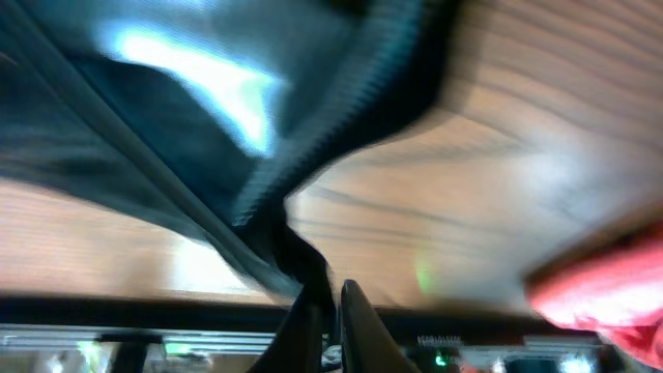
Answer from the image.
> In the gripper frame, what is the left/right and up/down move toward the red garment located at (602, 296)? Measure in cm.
right: 19.8 centimeters, down: 10.2 centimeters
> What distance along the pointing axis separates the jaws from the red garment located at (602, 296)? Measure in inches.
4.5 inches
